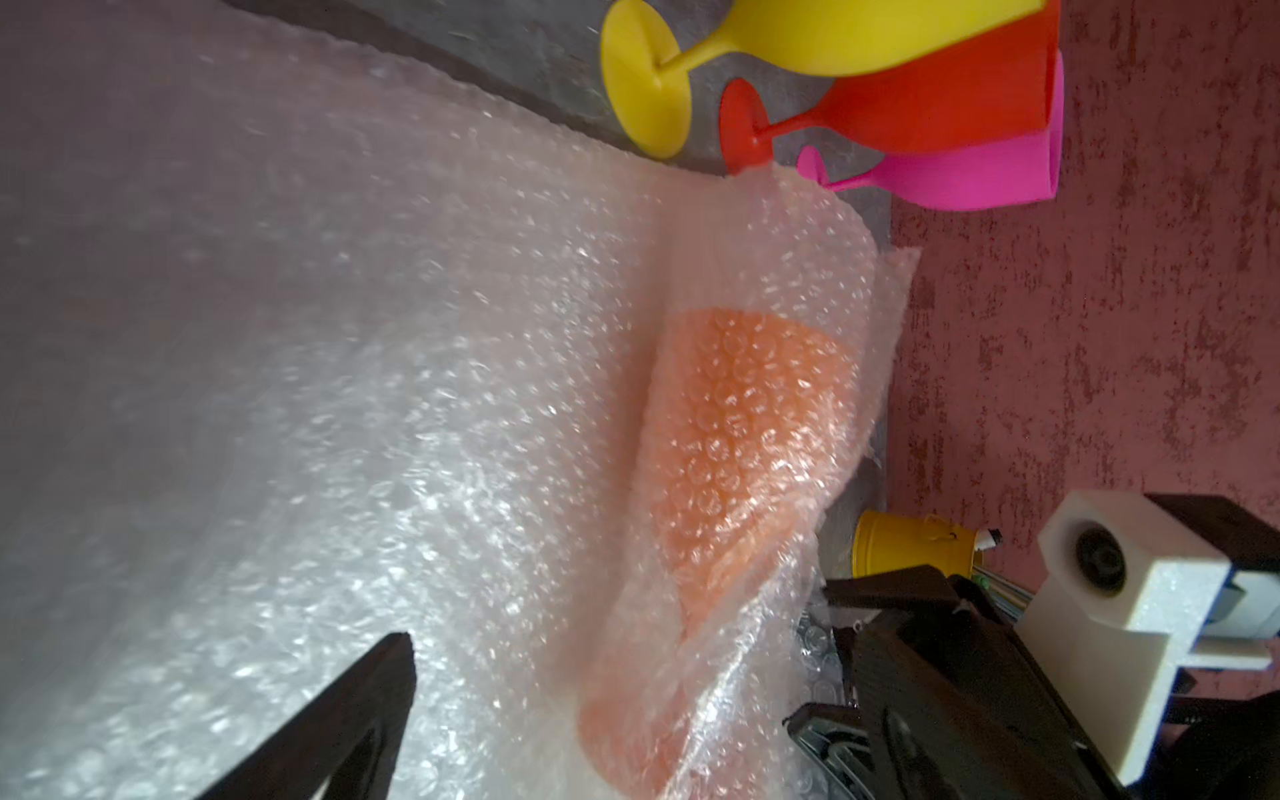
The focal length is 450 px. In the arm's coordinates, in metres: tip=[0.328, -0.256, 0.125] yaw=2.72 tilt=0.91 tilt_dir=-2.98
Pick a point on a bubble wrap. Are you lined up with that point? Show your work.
Bubble wrap: at (340, 298)
Going straight down, the gripper lands at: (452, 551)
Offset right in the picture: about -0.032 m
Offset up in the picture: about 0.077 m
Picture right, in the arm's axes = (cos(yaw), sin(yaw)) = (cos(2.72), sin(2.72)) = (-0.912, 0.409)
Picture up, in the arm's axes = (-sin(yaw), cos(yaw)) = (-0.409, -0.912)
Move = offset right * picture right + offset up * picture up = -0.032 * (-0.912, 0.409) + 0.077 * (-0.409, -0.912) = (-0.002, -0.083) m
Goal = tip + move = (0.328, -0.256) + (-0.002, -0.083) = (0.326, -0.339) m
Distance to move = sqrt((-0.002)^2 + (-0.083)^2) = 0.083 m
Lined up (within 0.02 m)? 0.083 >= 0.02, so no
